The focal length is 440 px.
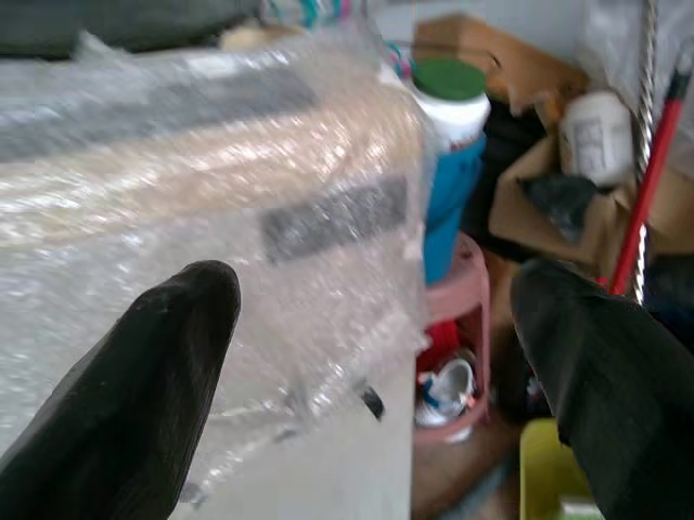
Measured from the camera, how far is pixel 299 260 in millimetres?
374

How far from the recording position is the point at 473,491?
2.817 ft

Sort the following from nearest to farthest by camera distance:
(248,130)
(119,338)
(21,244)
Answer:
(119,338), (21,244), (248,130)

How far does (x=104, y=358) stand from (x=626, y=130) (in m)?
0.99

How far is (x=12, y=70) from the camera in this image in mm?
318

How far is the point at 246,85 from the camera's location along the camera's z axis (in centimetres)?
36.1

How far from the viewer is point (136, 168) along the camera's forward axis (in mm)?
302

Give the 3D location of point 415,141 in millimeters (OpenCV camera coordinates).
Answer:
(56, -106, 398)

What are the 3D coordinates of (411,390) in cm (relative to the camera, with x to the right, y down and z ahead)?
(7.0, 16.0, 53.8)

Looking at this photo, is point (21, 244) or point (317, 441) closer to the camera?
point (21, 244)

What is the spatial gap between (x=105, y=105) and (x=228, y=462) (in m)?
0.31

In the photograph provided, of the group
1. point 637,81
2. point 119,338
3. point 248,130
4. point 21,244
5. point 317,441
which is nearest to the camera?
point 119,338

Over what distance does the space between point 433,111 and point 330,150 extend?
325mm

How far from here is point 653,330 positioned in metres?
0.07

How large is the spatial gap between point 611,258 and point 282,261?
66.9 cm

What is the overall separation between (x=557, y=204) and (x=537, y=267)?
0.80m

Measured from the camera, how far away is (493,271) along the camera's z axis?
38.13 inches

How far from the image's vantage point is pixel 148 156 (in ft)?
1.00

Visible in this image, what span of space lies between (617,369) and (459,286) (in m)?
0.75

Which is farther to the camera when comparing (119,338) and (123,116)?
(123,116)

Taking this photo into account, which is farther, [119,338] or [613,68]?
[613,68]

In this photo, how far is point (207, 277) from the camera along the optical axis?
0.293ft

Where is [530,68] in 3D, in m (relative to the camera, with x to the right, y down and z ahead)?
(0.359, -0.388, 0.896)
